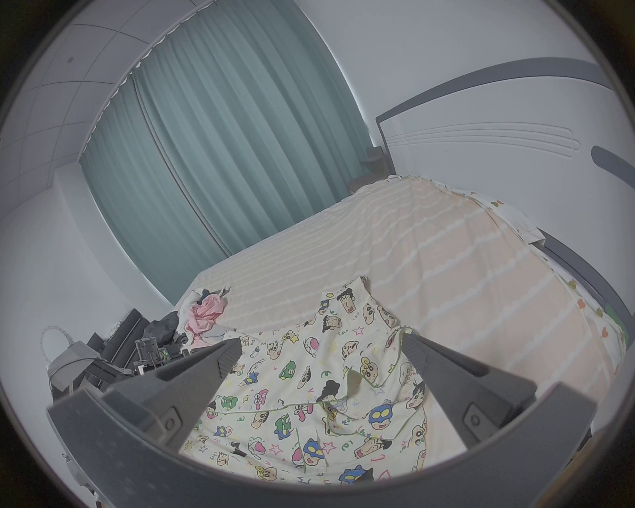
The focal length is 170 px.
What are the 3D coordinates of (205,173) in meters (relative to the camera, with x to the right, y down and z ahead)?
(-1.014, -0.731, 1.296)

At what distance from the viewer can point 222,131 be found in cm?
113.2

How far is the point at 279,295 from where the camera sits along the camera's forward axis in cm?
63.1

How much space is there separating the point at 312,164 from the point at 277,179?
318 mm

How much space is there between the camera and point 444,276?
0.999ft

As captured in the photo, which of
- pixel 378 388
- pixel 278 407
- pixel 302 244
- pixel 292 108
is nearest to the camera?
pixel 378 388

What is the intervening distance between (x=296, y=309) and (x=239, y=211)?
51.46 inches

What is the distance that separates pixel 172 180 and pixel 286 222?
4.077 ft

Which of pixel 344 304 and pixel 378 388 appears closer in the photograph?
pixel 378 388

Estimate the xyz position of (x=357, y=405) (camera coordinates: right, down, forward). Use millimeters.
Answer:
(69, 262, 232)

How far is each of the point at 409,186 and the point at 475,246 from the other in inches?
18.14

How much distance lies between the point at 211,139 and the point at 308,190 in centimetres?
98.7

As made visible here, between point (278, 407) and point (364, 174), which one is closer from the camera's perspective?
point (278, 407)

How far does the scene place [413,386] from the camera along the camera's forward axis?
0.687 feet

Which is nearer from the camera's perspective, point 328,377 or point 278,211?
point 328,377

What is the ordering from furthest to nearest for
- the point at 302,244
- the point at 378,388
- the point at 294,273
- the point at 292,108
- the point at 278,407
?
1. the point at 292,108
2. the point at 302,244
3. the point at 294,273
4. the point at 278,407
5. the point at 378,388

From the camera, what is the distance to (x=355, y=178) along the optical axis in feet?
4.971

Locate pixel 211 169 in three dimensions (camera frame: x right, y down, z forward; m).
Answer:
(-0.941, -0.757, 1.283)

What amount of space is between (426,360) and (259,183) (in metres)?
1.583

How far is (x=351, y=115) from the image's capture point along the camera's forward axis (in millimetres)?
1186

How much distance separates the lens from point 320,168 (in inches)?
55.25

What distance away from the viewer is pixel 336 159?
1404 millimetres

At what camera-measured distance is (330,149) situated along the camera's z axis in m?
1.351
